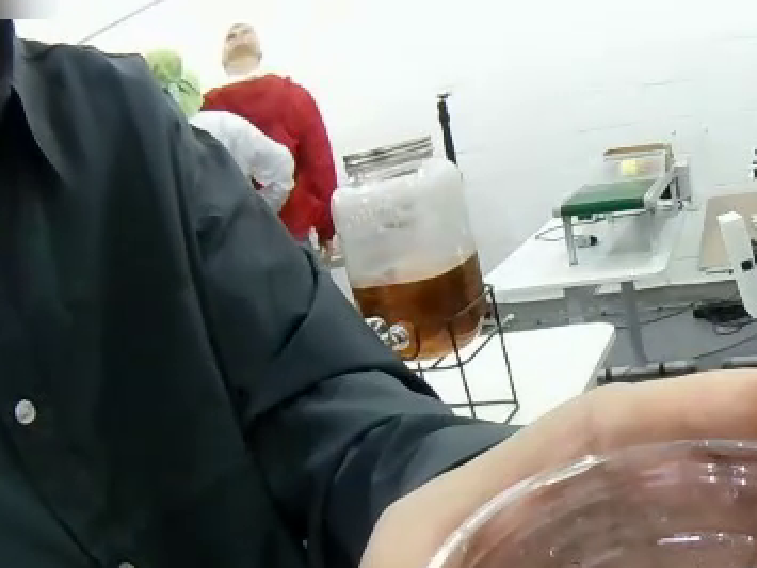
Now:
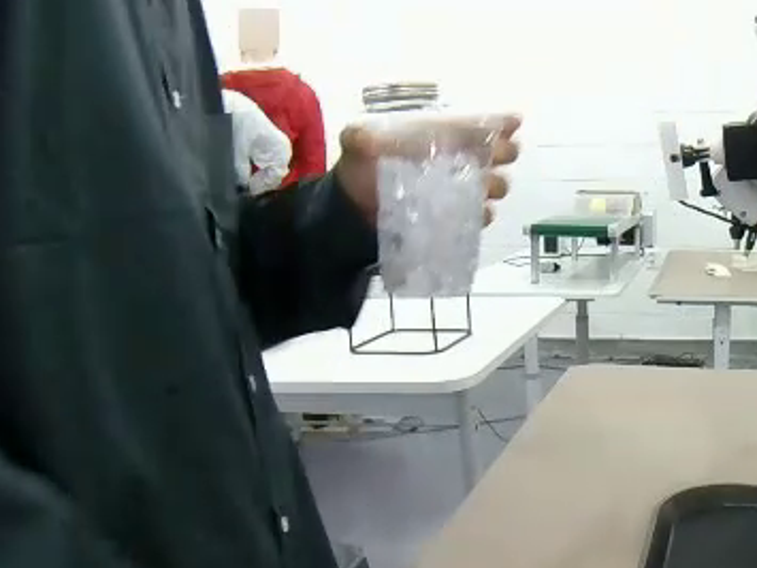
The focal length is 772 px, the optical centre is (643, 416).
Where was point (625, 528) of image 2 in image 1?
out of view
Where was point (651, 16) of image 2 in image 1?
out of view
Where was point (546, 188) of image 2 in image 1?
[570, 143]
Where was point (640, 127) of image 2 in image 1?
[659, 66]
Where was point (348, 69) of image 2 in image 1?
[342, 50]
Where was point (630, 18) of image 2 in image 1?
out of view
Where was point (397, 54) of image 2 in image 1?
[391, 27]
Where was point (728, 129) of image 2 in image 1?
out of view
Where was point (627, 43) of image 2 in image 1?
out of view
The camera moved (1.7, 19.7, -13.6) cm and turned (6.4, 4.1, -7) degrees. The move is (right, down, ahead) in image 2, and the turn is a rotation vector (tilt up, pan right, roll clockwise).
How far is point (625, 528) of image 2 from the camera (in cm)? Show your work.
In image 1: out of view, so can't triangulate
Estimated depth: about 54.9 cm
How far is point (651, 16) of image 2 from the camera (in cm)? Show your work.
In image 1: out of view, so can't triangulate
Estimated depth: about 343.7 cm
